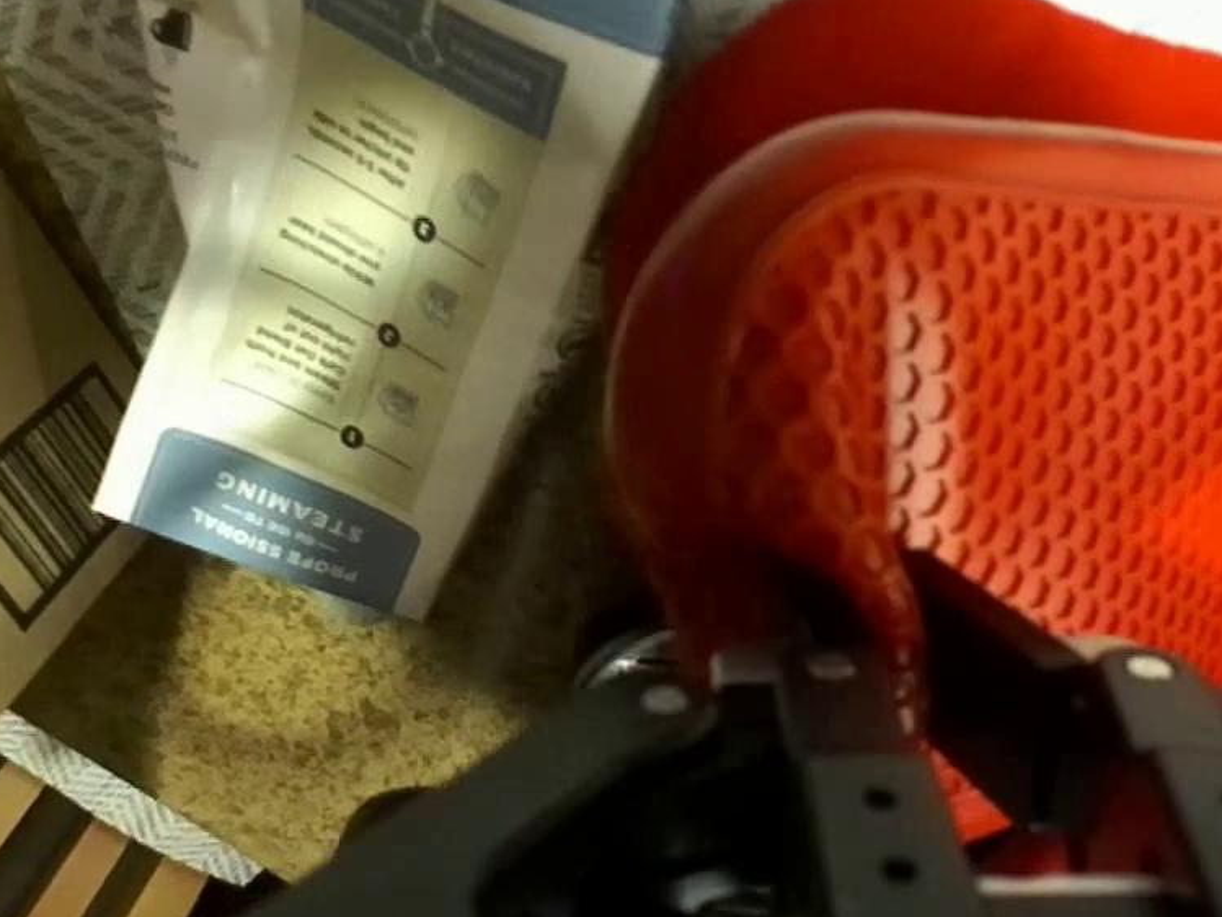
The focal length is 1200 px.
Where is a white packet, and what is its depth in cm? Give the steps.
Location: (390, 265)
Endpoints: (165, 159), (570, 276)
Size in the image = √((570 − 165)² + (276 − 159)²) = 422 px
Real size ≈ 9.3 cm
Distance = focal length × real size ÷ size in the image = 1200 × 9.3 ÷ 422 = 26.4 cm
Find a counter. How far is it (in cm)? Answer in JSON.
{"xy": [345, 707], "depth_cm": 43.4}
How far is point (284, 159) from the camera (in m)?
0.269
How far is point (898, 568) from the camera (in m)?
0.146
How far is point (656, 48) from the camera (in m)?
0.250
